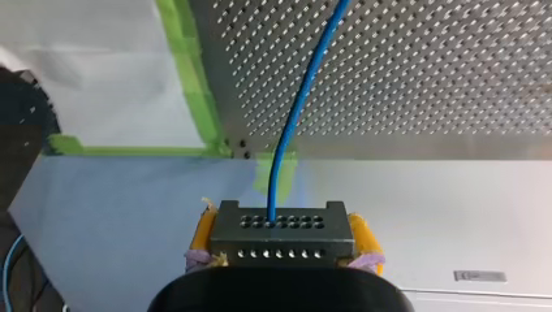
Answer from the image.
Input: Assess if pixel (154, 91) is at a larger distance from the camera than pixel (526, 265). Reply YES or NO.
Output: NO.
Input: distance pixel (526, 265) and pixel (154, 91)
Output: 943 mm.
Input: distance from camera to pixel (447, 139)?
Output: 602 mm.
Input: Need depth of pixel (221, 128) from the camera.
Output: 641 mm.
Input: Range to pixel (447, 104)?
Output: 555 mm.
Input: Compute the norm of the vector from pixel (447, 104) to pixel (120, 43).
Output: 464 mm.
